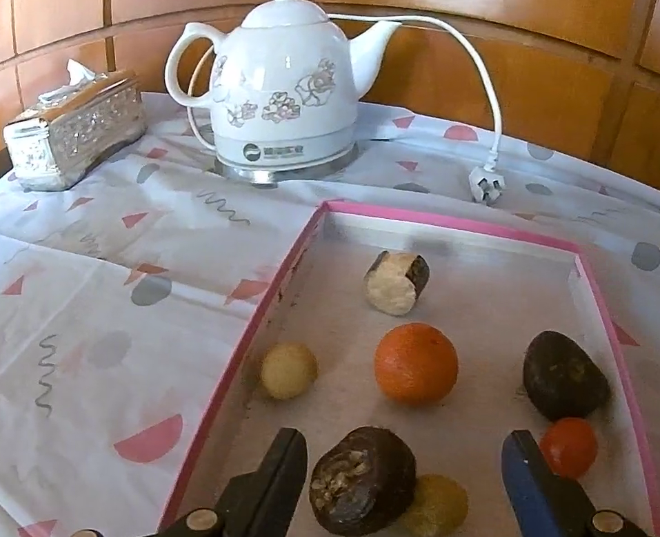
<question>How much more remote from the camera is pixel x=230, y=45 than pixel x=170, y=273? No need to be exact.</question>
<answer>The gap is 7 centimeters.</answer>
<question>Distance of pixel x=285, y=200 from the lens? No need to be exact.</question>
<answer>Estimated at 35 centimeters.</answer>
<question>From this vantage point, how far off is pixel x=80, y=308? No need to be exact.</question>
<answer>Pixel x=80, y=308 sits about 26 centimeters away.</answer>
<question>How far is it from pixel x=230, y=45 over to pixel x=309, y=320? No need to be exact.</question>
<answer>I get 28 centimeters.</answer>
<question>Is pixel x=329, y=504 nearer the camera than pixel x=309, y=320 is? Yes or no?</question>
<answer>Yes.</answer>
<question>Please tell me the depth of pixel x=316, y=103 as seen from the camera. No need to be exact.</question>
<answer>36 centimeters, roughly.</answer>
